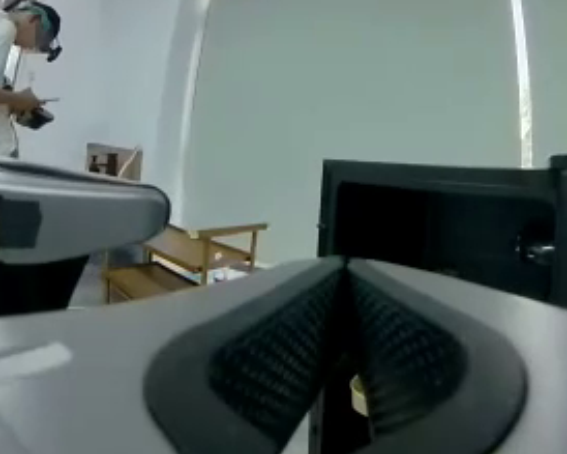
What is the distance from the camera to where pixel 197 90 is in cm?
172.8

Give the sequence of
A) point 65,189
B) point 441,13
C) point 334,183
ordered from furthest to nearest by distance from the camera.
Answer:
point 441,13 → point 334,183 → point 65,189

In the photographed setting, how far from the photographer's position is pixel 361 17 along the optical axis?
1219 millimetres

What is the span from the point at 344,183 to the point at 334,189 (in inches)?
0.82

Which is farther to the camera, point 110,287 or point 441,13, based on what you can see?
point 110,287

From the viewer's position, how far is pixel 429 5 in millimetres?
1061

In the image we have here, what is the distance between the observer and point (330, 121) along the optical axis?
1392 mm

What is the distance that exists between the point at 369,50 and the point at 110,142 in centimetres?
164.0

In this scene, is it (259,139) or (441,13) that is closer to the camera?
(441,13)

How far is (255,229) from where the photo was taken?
1.223 meters

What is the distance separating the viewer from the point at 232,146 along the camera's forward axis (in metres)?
1.665

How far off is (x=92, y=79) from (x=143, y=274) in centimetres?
141.1

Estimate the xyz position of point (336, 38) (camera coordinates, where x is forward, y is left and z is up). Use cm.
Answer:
(129.6, -23.5, 89.0)

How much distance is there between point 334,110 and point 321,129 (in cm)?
10.8

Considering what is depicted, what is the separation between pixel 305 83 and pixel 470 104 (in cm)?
79.5

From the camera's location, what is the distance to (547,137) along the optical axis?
97.8 cm

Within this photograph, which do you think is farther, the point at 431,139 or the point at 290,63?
the point at 290,63

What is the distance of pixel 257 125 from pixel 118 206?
1.527 m

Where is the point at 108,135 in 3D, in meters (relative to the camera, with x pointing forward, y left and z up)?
(1.868, 1.123, 0.500)

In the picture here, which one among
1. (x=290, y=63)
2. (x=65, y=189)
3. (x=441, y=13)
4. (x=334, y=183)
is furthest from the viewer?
(x=290, y=63)

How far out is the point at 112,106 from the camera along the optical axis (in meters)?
1.822

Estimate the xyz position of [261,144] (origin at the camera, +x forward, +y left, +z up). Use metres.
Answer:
(1.581, 0.118, 0.413)

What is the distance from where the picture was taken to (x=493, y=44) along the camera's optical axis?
0.981m
